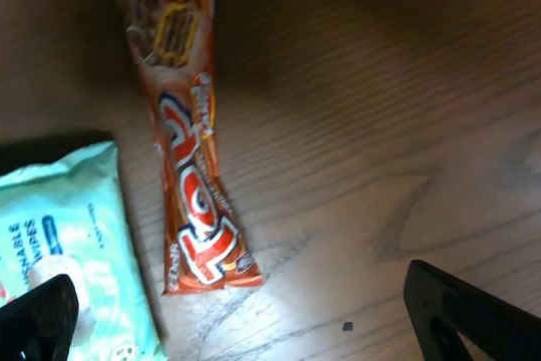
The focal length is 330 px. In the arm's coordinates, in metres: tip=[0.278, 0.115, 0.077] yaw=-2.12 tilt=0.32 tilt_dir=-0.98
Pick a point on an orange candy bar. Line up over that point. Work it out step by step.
Orange candy bar: at (199, 201)
Spot straight below the gripper: (215, 238)
Offset right in the image ≈ -0.007 m
Offset up in the image ≈ 0.018 m
Image right, in the arm's axes = (cos(yaw), sin(yaw)) = (cos(-2.12), sin(-2.12)) = (-0.522, -0.853)
Image up, in the arm's axes = (-sin(yaw), cos(yaw)) = (0.853, -0.522)
Move = offset right × image right + offset up × image up = -0.007 × (-0.522, -0.853) + 0.018 × (0.853, -0.522) = (0.019, -0.003) m
New position = tip + move = (0.278, 0.115) + (0.019, -0.003) = (0.297, 0.112) m
Distance to move = √(0.019² + (-0.003)²) = 0.019 m
Lined up already (within 0.02 m)? 0.019 < 0.02, so yes
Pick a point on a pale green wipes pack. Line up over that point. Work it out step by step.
Pale green wipes pack: at (54, 251)
Spot straight below the gripper: (215, 238)
Offset right in the image ≈ -0.071 m
Offset up in the image ≈ -0.004 m
Image right, in the arm's axes = (cos(yaw), sin(yaw)) = (cos(-2.12), sin(-2.12)) = (-0.522, -0.853)
Image up, in the arm's axes = (-sin(yaw), cos(yaw)) = (0.853, -0.522)
Move = offset right × image right + offset up × image up = -0.071 × (-0.522, -0.853) + (-0.004) × (0.853, -0.522) = (0.034, 0.063) m
New position = tip + move = (0.278, 0.115) + (0.034, 0.063) = (0.312, 0.178) m
Distance to move = √(0.034² + 0.063²) = 0.072 m
Lined up already (within 0.02 m)? 0.072 ≥ 0.02, so no
